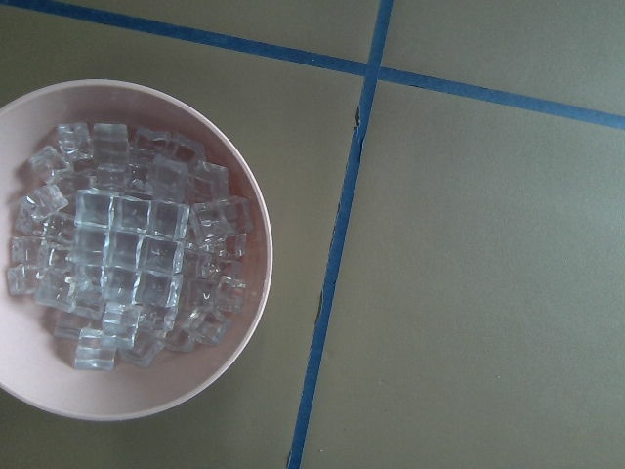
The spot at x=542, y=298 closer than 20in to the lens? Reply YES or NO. YES
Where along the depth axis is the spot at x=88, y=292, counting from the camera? 12.3in
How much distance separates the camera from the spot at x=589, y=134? 14.2in
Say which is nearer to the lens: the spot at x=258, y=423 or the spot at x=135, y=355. The spot at x=135, y=355
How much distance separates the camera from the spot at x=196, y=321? 12.6in
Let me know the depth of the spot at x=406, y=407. 14.6in
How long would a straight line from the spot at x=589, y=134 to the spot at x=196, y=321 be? 13.3in
